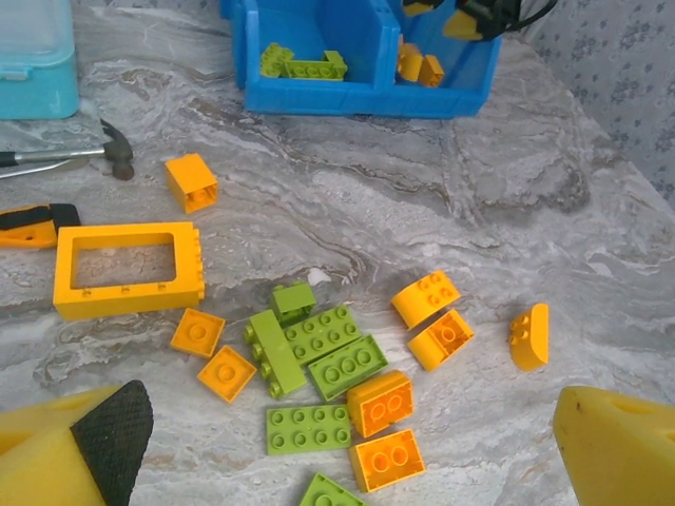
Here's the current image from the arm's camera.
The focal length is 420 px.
Using screen coordinates where y increases downward, is the dy needed to move a cursor from the orange lego located at [390, 459] to the small orange brick located at [197, 332] positive or negative?
Negative
Which horizontal direction in the image must a gripper holding the small orange brick located at [197, 332] go to deliver it to the orange lego located at [390, 459], right or left?
Right
Which way should I slide the crop box to centre the small orange brick located at [197, 332], left or right?
Left
If you crop this photo from the bottom edge upward, is the green brick located at [310, 427] the last of the two to be cut away, compared with the small orange brick located at [197, 332]?
No
